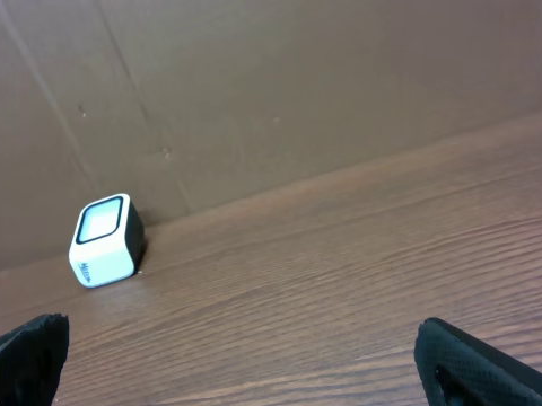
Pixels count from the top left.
Can you estimate how wide the small white box actually is?
11.1 cm

What distance is the small white box from the camera at?
51.7 cm

